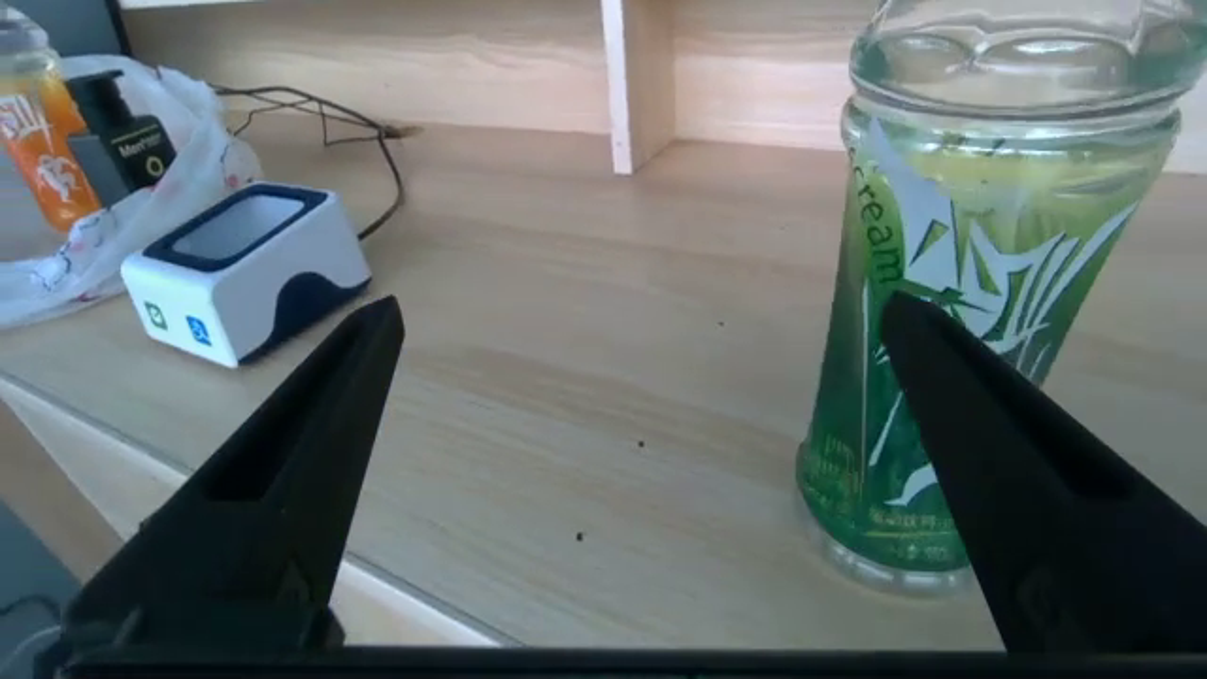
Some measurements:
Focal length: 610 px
Operator: Wider than 6.9 centimeters? I mean the white scanner.
Robot: yes
Operator: Estimate the distance between the camera and the white scanner.
Robot: Looks like 35 centimeters.
Operator: Checking: how far is the orange bottle at (40,115) from the bag at (57,283)?
Robot: Looks like 17 centimeters.
